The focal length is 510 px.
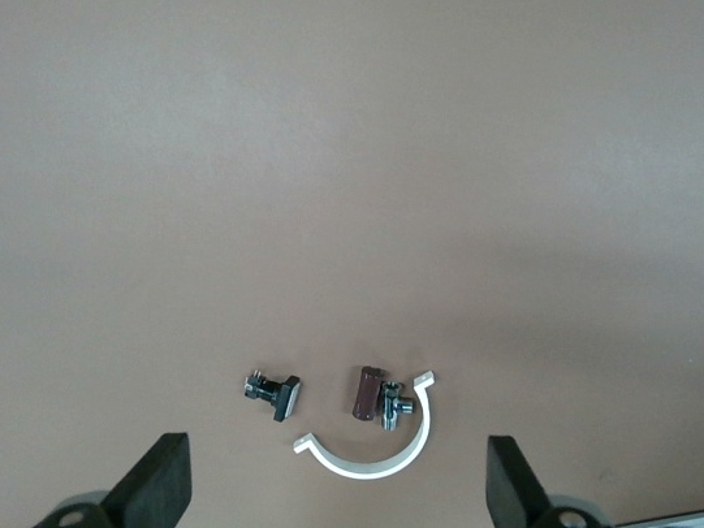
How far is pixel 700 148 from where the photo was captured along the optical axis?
57.0 centimetres

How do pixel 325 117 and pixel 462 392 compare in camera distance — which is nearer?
pixel 325 117

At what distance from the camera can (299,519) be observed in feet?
2.19

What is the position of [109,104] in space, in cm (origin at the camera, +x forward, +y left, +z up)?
(59.2, 27.9, 18.4)

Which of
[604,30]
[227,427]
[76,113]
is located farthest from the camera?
[227,427]

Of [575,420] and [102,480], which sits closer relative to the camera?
[575,420]

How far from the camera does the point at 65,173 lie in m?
0.61

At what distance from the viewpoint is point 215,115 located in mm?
589

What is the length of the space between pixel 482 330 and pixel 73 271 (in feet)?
1.67

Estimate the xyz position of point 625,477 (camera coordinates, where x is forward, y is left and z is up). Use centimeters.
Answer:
(64.1, -35.9, -28.2)

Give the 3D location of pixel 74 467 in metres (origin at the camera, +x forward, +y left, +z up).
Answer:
(0.671, 0.367, -0.270)

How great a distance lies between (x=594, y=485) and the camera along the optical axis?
0.64 metres

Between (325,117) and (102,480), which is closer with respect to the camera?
(325,117)

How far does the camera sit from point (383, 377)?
0.61m

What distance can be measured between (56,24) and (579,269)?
0.67m

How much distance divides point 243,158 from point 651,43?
48.0 centimetres

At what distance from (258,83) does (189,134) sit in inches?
3.92

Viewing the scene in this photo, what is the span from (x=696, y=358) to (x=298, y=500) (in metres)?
0.54

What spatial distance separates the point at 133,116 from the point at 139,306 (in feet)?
0.74

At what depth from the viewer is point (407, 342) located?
0.62m

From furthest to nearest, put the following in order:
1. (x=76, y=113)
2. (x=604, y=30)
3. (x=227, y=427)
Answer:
(x=227, y=427) → (x=76, y=113) → (x=604, y=30)

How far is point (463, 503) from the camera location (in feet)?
2.15

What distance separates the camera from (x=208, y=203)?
0.61 m
